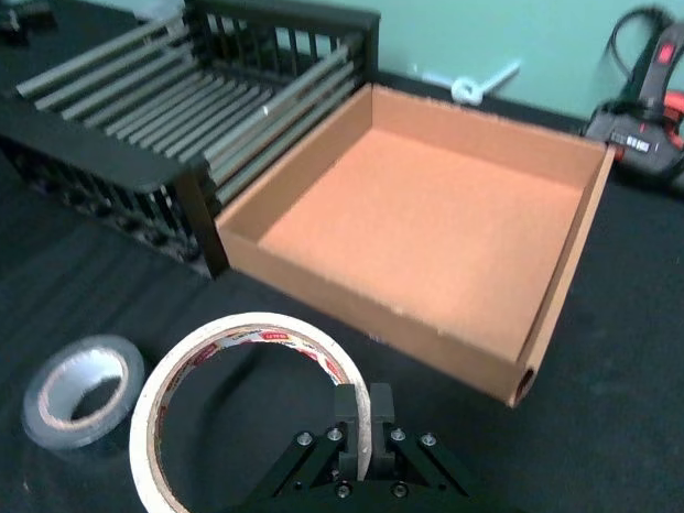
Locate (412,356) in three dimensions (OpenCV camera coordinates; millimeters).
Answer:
(40, 56, 243)

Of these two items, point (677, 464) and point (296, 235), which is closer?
point (677, 464)

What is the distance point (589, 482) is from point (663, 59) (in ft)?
0.95

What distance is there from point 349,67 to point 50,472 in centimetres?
33.5

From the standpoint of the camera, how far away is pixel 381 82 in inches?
18.36

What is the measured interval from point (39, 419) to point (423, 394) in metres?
0.19

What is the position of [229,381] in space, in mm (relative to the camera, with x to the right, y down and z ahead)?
(-62, 70, 241)

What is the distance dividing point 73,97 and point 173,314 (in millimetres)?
232

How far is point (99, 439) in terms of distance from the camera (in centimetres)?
20.1

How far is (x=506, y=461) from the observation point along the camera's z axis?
20.3 centimetres

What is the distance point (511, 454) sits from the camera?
0.20 metres

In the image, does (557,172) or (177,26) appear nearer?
(557,172)

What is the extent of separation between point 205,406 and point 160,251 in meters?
0.13

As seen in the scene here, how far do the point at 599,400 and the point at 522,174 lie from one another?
0.19 m

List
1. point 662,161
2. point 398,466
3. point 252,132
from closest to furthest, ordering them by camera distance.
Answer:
point 398,466, point 252,132, point 662,161

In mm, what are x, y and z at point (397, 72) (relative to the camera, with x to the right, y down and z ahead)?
(61, -204, 479)

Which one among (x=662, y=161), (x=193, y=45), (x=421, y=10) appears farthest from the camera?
(x=193, y=45)

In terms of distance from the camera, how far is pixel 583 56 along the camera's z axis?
36.4cm

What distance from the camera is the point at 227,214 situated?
0.27m

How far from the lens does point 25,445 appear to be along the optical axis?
223mm

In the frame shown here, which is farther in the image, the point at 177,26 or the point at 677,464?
the point at 177,26

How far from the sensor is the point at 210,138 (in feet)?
1.28

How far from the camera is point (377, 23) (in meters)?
0.36
